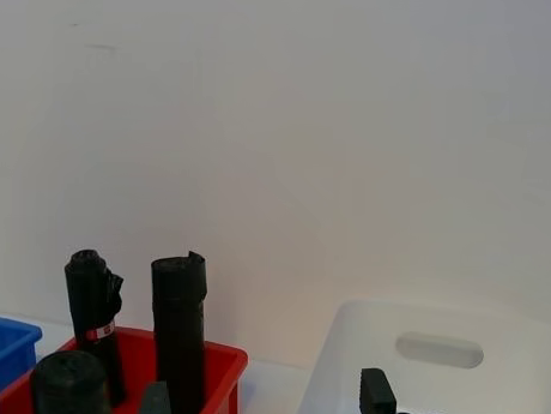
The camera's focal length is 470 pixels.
**What's the range from the camera to the point at (29,165)?**
570 millimeters

**The point at (516,172) or the point at (253,300): which one is nearer the camera?**
The point at (516,172)

**Estimate how far from the lens the white box near (449,390) is.**
466 millimeters

